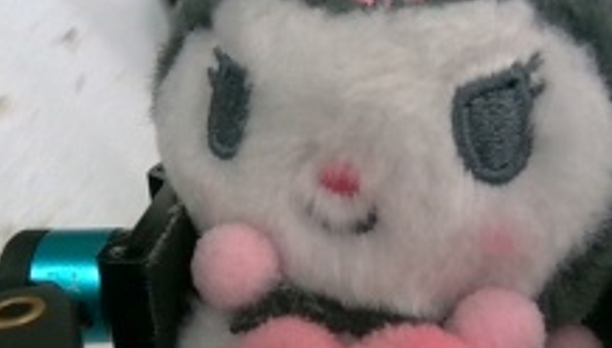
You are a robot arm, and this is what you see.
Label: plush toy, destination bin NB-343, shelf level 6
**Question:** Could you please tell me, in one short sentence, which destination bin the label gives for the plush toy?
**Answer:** The label gives destination bin NB-343 for the plush toy.

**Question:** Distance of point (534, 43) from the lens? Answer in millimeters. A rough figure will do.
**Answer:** 69mm.

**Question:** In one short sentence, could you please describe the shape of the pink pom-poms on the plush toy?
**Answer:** The pink pom-poms are round, like little balls.

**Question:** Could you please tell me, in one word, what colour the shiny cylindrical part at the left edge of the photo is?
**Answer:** Teal

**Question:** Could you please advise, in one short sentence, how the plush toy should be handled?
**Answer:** Please grip it gently around its soft body, and avoid tugging on the pom-poms.

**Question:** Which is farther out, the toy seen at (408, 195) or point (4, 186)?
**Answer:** Point (4, 186).

